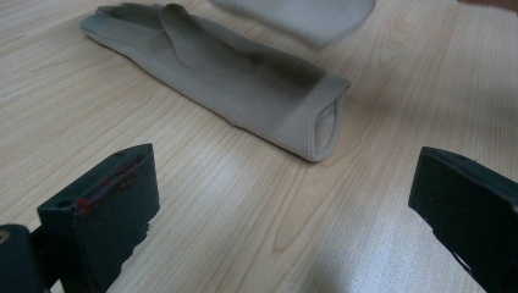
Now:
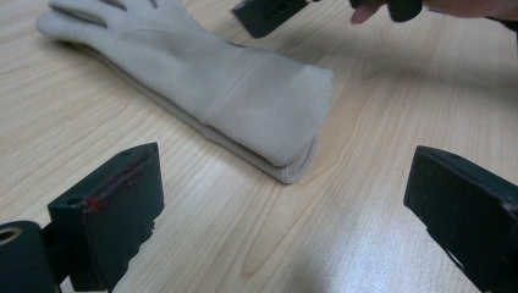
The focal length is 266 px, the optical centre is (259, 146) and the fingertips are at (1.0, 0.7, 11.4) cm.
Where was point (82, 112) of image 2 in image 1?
[110, 104]
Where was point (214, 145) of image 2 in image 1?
[239, 131]
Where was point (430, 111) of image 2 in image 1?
[450, 94]
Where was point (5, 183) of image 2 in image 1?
[45, 170]
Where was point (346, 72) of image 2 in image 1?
[363, 59]
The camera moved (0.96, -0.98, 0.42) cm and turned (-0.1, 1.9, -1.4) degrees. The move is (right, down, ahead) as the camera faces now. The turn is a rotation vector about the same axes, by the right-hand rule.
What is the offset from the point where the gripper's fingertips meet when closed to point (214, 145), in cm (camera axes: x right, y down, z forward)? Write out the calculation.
In image 1: (239, 131)
Lens distortion: small
Without the rotation = (239, 131) rotated by (0.1, -1.9, 1.4) degrees = (230, 130)
Shift in x = 230 - 214 = 16 px
Pixels from centre = 230 - 259 = -29 px
Depth = (focal length * move right - pixels from centre * move ahead) / shift = (266 * 0.96 - (-29) * 0.42) / 16 = (255.36 - (-12.18)) / 16 = 267.54 / 16 = 16.7 cm
Right of the camera = (x - centre x) * depth / focal length = (214 - 259) * 16.7 / 266 = -2.8 cm
Down from the camera = (y - centre y) * depth / focal length = (145 - 146) * 16.7 / 266 = -0.1 cm
Offset = (right, down, depth) - fingertips = (-2.8, -0.1, 16.7) - (1.0, 0.7, 11.4) = (-3.8, -0.8, 5.3) cm
If I closed now, would that point be between the fingertips? no
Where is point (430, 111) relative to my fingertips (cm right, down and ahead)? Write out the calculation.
In image 1: (450, 94)
Lens distortion: small
Without the rotation = (450, 94) rotated by (0.1, -1.9, 1.4) degrees = (438, 99)
Shift in y = 99 - 111 = -12 px
Pixels from centre = 99 - 146 = -47 px
Depth = (focal length * move down - pixels from centre * move ahead) / shift = (266 * (-0.98) - (-47) * 0.42) / (-12) = (-260.68 - (-19.74)) / (-12) = -240.94 / (-12) = 20.1 cm
Right of the camera ~ 13.1 cm
Down from the camera ~ -2.7 cm
Offset = (right, down, depth) - fingertips = (13.1, -2.7, 20.1) - (1.0, 0.7, 11.4) = (12.1, -3.4, 8.7) cm
If I closed now, would that point be between the fingertips? no
